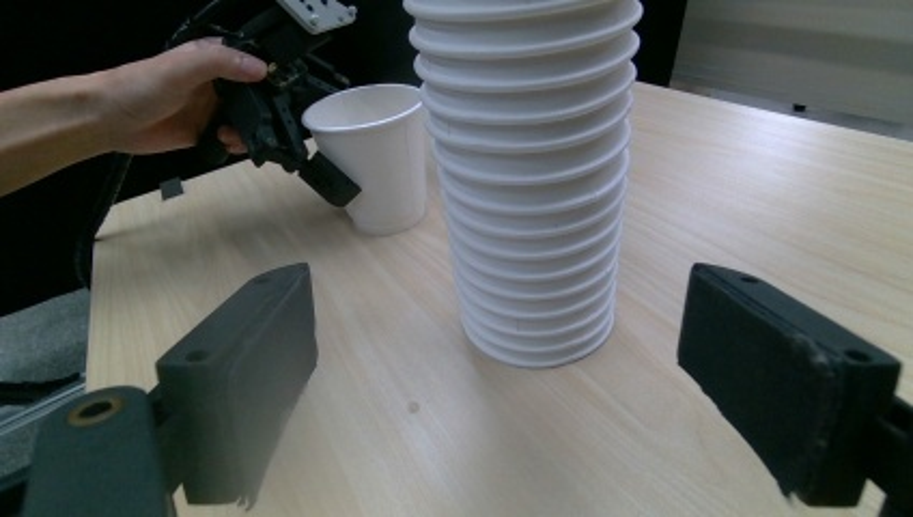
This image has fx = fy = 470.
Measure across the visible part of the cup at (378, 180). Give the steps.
True size ≈ 11.8 cm
Endpoints: (357, 87), (390, 234)
Size in the image = √((390 - 357)² + (234 - 87)²) = 151 px
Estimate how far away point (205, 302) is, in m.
0.326
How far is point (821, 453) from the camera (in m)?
0.065
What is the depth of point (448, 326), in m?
0.276
